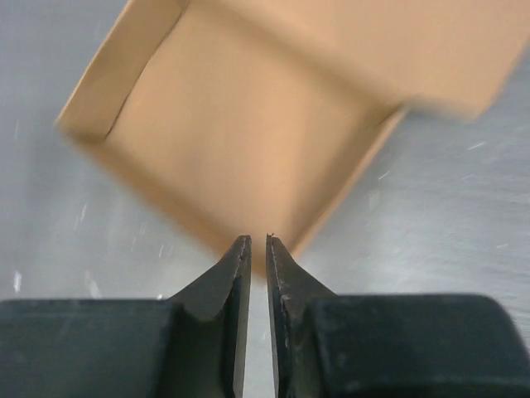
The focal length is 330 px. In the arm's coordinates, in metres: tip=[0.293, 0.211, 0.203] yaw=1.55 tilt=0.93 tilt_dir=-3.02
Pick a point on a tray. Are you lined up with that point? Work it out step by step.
Tray: pixel (248, 124)
Going straight down, the gripper lands at: (291, 228)
Gap right in the picture ≈ -0.045 m
Gap up in the picture ≈ 0.109 m
Picture right, in the arm's axes = (cos(yaw), sin(yaw)) = (cos(1.55), sin(1.55)) = (0.021, 1.000)
Picture up, in the arm's axes = (-sin(yaw), cos(yaw)) = (-1.000, 0.021)
Move = gap right · picture right + gap up · picture up = -0.045 · (0.021, 1.000) + 0.109 · (-1.000, 0.021) = (-0.110, -0.043) m
New position = tip + move = (0.293, 0.211) + (-0.110, -0.043) = (0.183, 0.168) m
Distance to move = √((-0.110)² + (-0.043)²) = 0.118 m
Lined up (within 0.02 m)? 0.118 ≥ 0.02, so no
